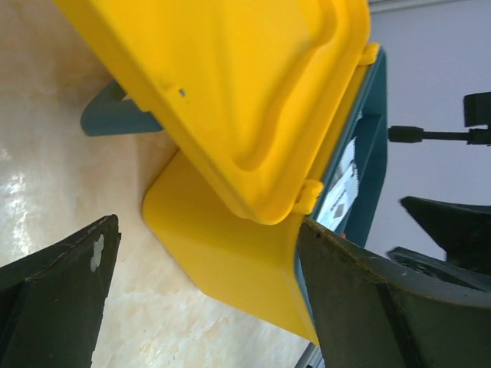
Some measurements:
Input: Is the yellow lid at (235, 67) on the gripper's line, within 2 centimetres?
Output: no
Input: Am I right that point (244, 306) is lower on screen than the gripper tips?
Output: Yes.
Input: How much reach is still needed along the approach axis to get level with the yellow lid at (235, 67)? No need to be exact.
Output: It's 0.08 metres.
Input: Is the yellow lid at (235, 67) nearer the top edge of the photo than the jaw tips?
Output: Yes.
